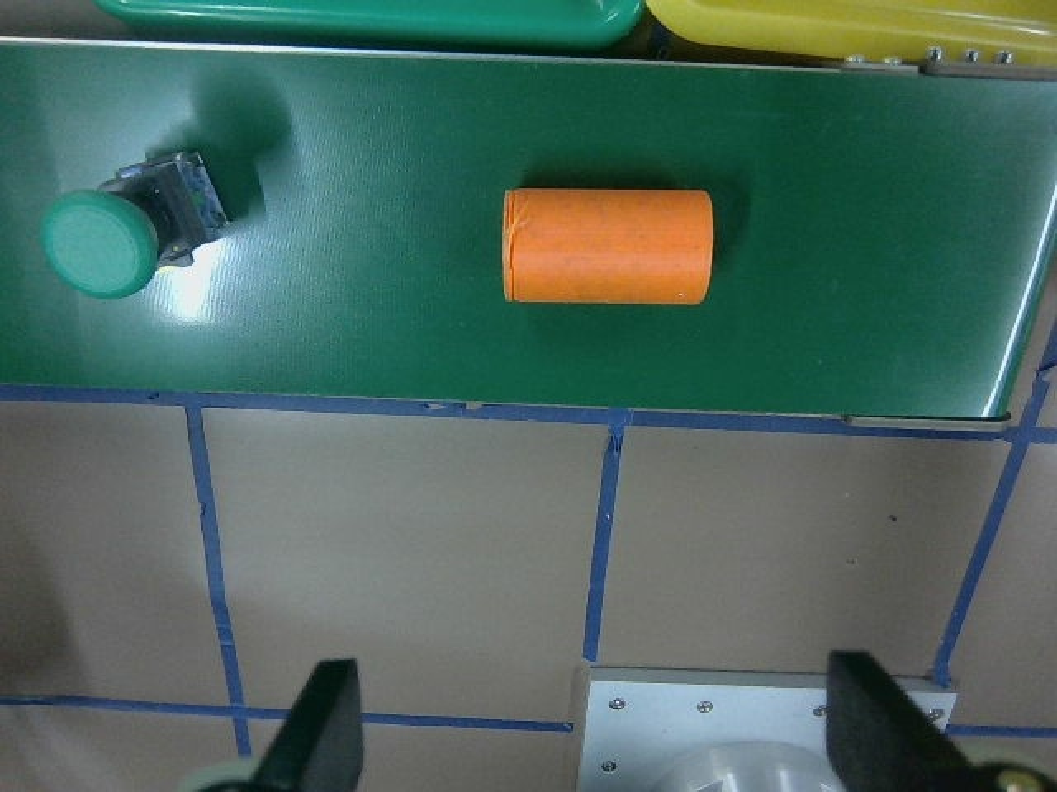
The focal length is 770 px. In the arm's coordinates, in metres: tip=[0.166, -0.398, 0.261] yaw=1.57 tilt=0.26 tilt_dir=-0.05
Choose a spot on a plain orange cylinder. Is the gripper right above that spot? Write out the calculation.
Plain orange cylinder: pixel (578, 246)
Going straight down, the gripper lands at: (562, 359)
Gap right in the picture ≈ 0.006 m
Gap up in the picture ≈ 0.060 m
Picture right, in the arm's axes = (cos(yaw), sin(yaw)) = (cos(1.57), sin(1.57)) = (0.001, 1.000)
Picture up, in the arm's axes = (-sin(yaw), cos(yaw)) = (-1.000, 0.001)
Move = gap right * picture right + gap up * picture up = 0.006 * (0.001, 1.000) + 0.060 * (-1.000, 0.001) = (-0.060, 0.006) m
Goal = tip + move = (0.166, -0.398) + (-0.060, 0.006) = (0.106, -0.392) m
Distance to move = sqrt((-0.060)^2 + 0.006^2) = 0.060 m
Lined up (within 0.02 m)? 0.060 >= 0.02, so no
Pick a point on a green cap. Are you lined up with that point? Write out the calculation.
Green cap: pixel (101, 240)
Going straight down, the gripper lands at: (562, 359)
Gap right in the picture ≈ -0.160 m
Gap up in the picture ≈ 0.070 m
Picture right, in the arm's axes = (cos(yaw), sin(yaw)) = (cos(1.57), sin(1.57)) = (0.001, 1.000)
Picture up, in the arm's axes = (-sin(yaw), cos(yaw)) = (-1.000, 0.001)
Move = gap right * picture right + gap up * picture up = -0.160 * (0.001, 1.000) + 0.070 * (-1.000, 0.001) = (-0.070, -0.160) m
Goal = tip + move = (0.166, -0.398) + (-0.070, -0.160) = (0.096, -0.558) m
Distance to move = sqrt((-0.070)^2 + (-0.160)^2) = 0.175 m
Lined up (within 0.02 m)? 0.175 >= 0.02, so no
